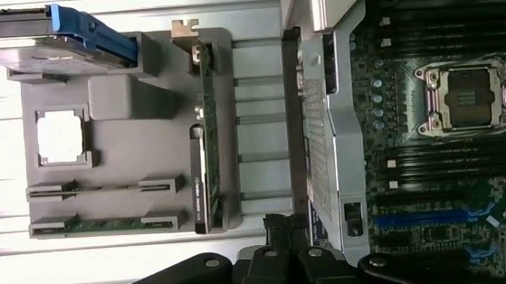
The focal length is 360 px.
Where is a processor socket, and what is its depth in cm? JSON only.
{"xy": [466, 93], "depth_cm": 35.2}
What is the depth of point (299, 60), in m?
0.350
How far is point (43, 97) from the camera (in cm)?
36.0
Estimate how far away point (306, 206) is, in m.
0.357
